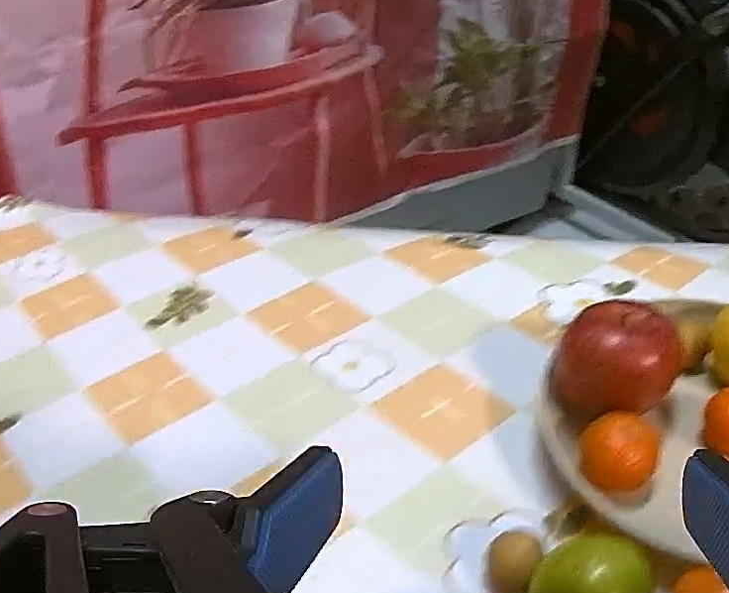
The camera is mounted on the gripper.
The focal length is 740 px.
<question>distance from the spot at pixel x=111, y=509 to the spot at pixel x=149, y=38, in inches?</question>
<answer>24.3 in</answer>
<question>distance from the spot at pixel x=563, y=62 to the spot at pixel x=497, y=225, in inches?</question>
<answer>13.4 in</answer>
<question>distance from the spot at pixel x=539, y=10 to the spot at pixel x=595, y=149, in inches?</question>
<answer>16.2 in</answer>
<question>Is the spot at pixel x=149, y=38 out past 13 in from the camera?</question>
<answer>Yes</answer>
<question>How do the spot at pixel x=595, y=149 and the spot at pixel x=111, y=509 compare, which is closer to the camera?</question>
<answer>The spot at pixel x=111, y=509</answer>
